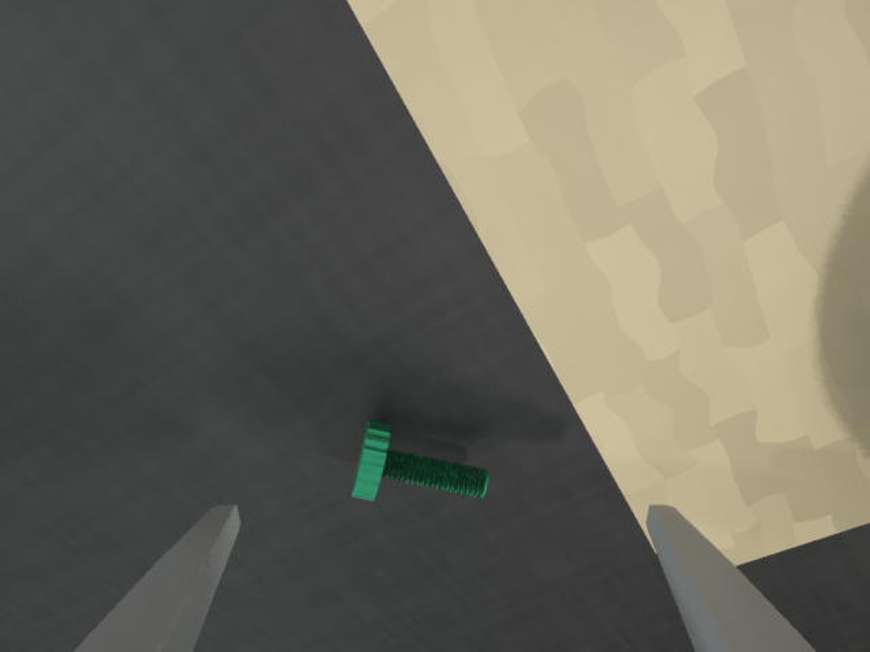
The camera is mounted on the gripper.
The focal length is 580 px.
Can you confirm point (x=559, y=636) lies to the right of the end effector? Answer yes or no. Yes.
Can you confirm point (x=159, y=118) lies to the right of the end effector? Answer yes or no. No.
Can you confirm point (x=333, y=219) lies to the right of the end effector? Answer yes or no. No.
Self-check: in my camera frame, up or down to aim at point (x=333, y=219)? Up.
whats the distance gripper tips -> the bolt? I'd put it at 1.8 cm.
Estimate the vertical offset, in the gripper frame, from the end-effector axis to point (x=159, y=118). Target offset 8.1 cm up.
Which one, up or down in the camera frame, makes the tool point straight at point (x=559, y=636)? Go down.
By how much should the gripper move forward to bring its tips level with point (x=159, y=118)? Approx. 2.4 cm.
